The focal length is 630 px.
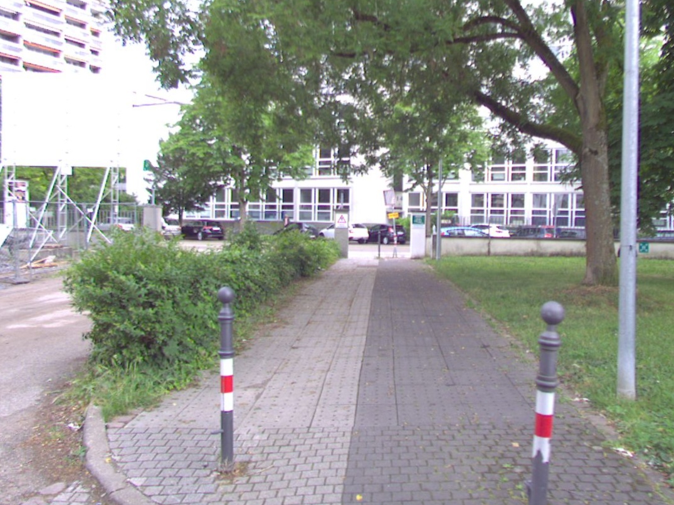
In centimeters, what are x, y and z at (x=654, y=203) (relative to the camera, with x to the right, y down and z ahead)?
(724, -108, 1388)

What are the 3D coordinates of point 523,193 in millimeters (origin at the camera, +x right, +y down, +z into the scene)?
(16788, -5112, 55338)

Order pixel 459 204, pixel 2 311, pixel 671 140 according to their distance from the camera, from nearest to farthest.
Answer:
pixel 2 311, pixel 671 140, pixel 459 204

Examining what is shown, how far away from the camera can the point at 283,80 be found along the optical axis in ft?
28.8

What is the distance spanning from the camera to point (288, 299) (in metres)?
9.47

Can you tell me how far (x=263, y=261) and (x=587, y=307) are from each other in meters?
4.93

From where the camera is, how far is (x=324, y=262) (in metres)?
18.4

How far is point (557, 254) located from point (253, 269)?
1827 cm

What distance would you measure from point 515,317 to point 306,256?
7307mm

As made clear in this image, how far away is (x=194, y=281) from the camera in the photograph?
19.9 feet

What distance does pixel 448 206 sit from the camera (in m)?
55.0

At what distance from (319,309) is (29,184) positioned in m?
43.3

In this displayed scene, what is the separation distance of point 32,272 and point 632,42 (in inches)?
622

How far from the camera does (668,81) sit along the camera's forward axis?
15.3 metres

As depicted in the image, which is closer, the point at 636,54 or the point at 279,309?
the point at 636,54

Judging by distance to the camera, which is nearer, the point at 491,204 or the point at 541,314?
the point at 541,314

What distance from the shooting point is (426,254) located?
24.3 meters

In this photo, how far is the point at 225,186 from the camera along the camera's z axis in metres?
58.1

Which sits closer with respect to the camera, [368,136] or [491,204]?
[368,136]

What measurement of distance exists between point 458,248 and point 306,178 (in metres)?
30.9

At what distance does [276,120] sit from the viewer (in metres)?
14.6

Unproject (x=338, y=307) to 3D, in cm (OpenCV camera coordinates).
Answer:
(4, 75, 891)

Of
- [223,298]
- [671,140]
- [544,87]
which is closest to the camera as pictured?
[223,298]
